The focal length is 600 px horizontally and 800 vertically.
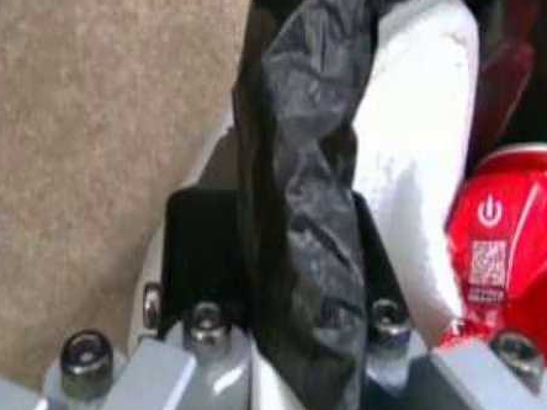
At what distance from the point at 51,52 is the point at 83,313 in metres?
0.131

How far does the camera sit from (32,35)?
1.227 ft

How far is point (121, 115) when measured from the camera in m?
0.387

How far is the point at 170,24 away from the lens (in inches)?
16.61

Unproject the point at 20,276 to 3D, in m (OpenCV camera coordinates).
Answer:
(-0.148, 0.032, 0.334)

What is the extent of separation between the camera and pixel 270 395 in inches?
3.75

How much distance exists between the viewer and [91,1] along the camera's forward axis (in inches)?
15.68

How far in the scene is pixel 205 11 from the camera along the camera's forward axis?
43.7 centimetres

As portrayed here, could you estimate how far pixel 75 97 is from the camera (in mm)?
376

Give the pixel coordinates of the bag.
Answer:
(307, 44)

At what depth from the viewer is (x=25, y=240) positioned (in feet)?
1.116

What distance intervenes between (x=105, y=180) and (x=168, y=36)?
0.317ft

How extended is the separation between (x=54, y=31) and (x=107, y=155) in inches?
2.90

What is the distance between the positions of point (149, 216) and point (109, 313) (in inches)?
2.14

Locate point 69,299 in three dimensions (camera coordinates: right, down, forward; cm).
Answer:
(-12.1, 4.2, 34.4)
